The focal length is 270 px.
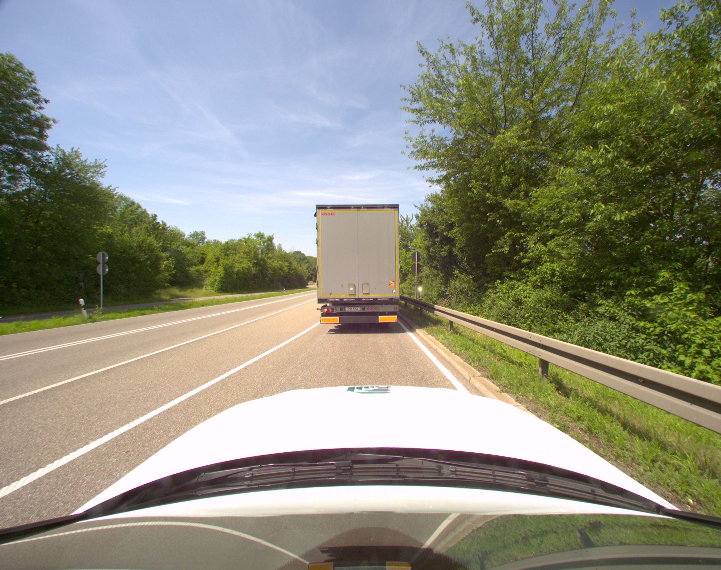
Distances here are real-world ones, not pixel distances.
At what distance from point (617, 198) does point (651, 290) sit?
2286 millimetres

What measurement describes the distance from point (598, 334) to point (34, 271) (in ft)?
100

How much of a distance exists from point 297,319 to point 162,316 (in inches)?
308

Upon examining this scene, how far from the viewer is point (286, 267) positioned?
2941 inches

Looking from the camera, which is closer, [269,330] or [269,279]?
[269,330]

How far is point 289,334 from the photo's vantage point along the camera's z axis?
838cm

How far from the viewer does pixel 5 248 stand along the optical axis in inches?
624

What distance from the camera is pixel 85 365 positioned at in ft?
17.5

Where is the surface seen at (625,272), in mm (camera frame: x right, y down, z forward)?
(5069, -203, 5258)

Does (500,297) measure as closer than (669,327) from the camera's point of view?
No

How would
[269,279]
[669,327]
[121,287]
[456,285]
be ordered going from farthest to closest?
[269,279] > [121,287] > [456,285] > [669,327]

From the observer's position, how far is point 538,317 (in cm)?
749

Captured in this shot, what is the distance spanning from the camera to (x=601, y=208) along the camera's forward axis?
514cm

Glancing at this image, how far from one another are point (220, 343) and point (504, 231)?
989 centimetres

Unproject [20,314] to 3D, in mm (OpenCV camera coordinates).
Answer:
(-19600, 1717, 15332)

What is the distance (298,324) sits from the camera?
10.4 m

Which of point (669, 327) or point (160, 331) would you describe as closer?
point (669, 327)

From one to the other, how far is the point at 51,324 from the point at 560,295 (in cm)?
1896

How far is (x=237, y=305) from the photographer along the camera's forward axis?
2186cm

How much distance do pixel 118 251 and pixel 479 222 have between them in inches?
1180

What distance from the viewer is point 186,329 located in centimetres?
980

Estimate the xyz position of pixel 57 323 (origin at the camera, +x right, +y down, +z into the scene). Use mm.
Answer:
(-12466, 1616, 10917)

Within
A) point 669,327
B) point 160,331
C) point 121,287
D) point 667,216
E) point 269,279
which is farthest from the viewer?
point 269,279
